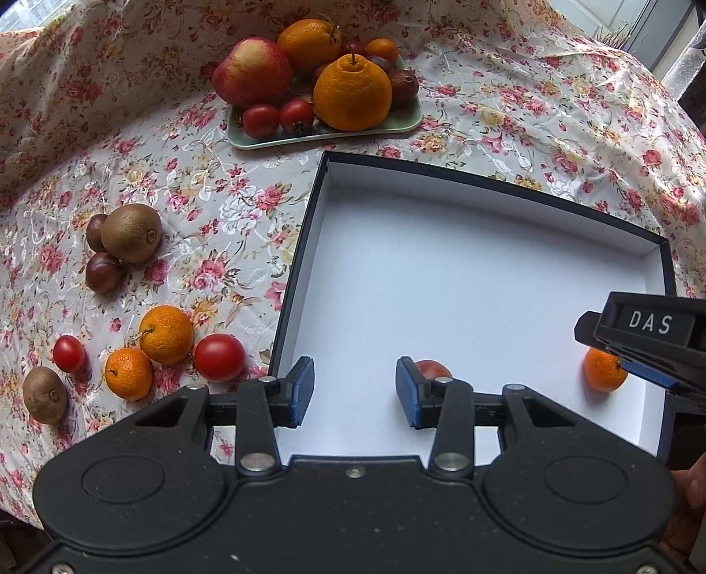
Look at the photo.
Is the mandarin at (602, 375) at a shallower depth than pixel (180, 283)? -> yes
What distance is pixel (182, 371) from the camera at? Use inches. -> approx. 8.3 inches
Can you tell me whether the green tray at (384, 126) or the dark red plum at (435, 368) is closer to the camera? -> the dark red plum
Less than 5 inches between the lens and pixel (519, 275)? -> no
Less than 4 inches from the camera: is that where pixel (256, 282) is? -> no
